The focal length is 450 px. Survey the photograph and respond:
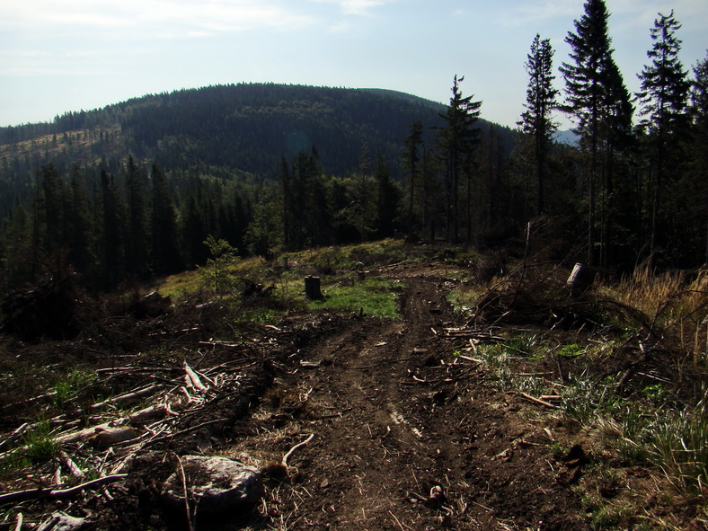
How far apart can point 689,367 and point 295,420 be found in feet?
13.4

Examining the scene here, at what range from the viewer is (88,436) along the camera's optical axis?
425cm

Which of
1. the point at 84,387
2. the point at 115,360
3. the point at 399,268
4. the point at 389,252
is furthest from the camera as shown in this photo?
the point at 389,252

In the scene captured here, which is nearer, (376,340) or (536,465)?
(536,465)

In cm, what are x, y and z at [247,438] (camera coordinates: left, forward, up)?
(112, 472, -182)

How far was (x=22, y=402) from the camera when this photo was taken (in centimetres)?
496

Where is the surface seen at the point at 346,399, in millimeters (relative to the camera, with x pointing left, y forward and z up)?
(98, 5885, -1767)

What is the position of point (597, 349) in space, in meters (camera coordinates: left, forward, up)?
(-3.10, 5.59, -1.06)

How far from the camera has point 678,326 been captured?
5.67 metres

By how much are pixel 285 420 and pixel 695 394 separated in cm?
403

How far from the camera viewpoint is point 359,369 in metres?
7.15

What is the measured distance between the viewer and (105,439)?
419 cm

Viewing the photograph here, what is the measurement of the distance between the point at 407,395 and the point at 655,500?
10.6 feet

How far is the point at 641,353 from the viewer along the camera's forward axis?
193 inches

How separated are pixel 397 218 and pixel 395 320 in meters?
48.7

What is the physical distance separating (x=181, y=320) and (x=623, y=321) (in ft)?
26.3

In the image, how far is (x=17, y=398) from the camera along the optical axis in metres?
5.02

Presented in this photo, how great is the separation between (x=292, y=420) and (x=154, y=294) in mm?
7787

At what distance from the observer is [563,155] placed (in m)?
31.5

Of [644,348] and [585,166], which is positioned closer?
[644,348]

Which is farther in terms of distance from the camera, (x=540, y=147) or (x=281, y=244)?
(x=281, y=244)

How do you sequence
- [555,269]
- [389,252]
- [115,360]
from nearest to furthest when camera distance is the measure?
1. [115,360]
2. [555,269]
3. [389,252]

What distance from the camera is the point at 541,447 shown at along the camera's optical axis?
157 inches
